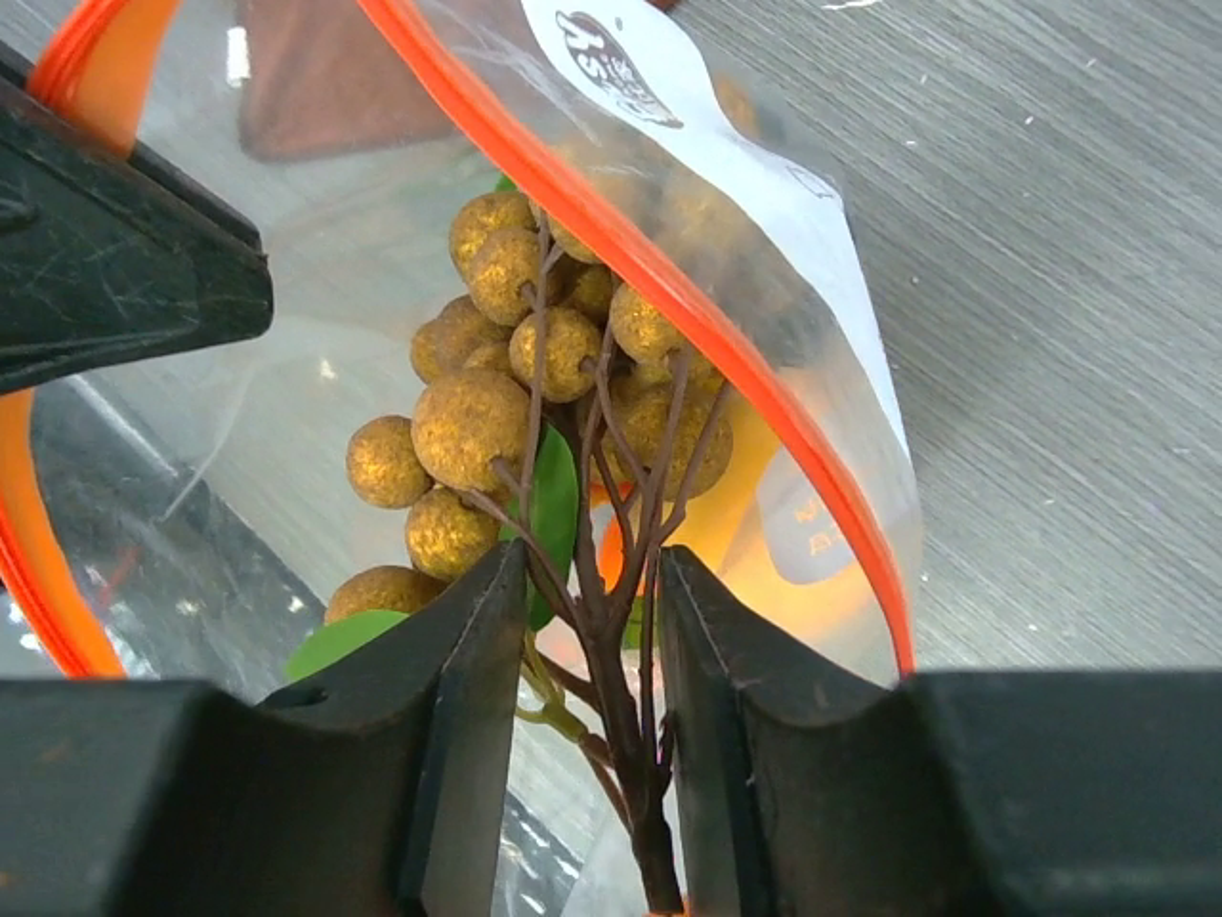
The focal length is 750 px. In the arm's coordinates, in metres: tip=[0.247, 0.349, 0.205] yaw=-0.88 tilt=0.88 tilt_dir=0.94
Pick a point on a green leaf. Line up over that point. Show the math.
Green leaf: pixel (554, 488)
Going straight down, the gripper lands at: (590, 556)
Offset right in the image ~ -0.010 m
Offset up in the image ~ 0.013 m
Image right, in the arm's axes = (cos(yaw), sin(yaw)) = (cos(-0.88), sin(-0.88)) = (0.637, -0.771)
Image up, in the arm's axes = (-sin(yaw), cos(yaw)) = (0.771, 0.637)
Move = offset right * image right + offset up * image up = -0.010 * (0.637, -0.771) + 0.013 * (0.771, 0.637) = (0.004, 0.016) m
Goal = tip + move = (0.247, 0.349) + (0.004, 0.016) = (0.251, 0.365) m
Distance to move = sqrt(0.004**2 + 0.016**2) = 0.016 m
Already lined up (within 0.02 m)? 0.016 < 0.02, so yes
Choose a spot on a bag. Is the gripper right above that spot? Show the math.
Bag: pixel (184, 524)
Going straight down, the gripper lands at: (590, 556)
Offset right in the image ~ -0.300 m
Offset up in the image ~ -0.022 m, ignoring height (the point only appears above the landing spot because of the viewpoint)
Image right, in the arm's axes = (cos(yaw), sin(yaw)) = (cos(-0.88), sin(-0.88)) = (0.637, -0.771)
Image up, in the arm's axes = (-sin(yaw), cos(yaw)) = (0.771, 0.637)
Move = offset right * image right + offset up * image up = -0.300 * (0.637, -0.771) + (-0.022) * (0.771, 0.637) = (-0.208, 0.217) m
Goal = tip + move = (0.247, 0.349) + (-0.208, 0.217) = (0.039, 0.566) m
Distance to move = sqrt((-0.208)**2 + 0.217**2) = 0.301 m
Lined up (within 0.02 m)? 0.301 >= 0.02, so no
